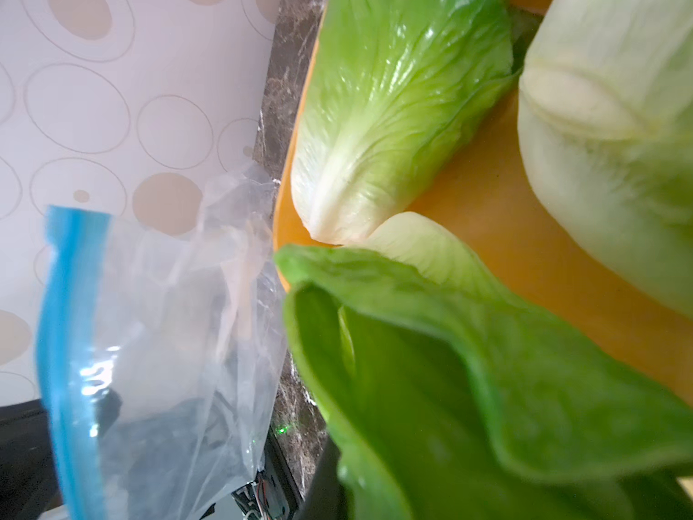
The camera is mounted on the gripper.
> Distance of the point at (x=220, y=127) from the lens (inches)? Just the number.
20.9
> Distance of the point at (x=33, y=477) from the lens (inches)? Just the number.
6.3
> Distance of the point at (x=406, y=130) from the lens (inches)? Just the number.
6.0
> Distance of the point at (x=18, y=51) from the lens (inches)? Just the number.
15.1
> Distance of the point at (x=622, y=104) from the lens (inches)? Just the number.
3.0
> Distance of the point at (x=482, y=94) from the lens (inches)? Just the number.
5.6
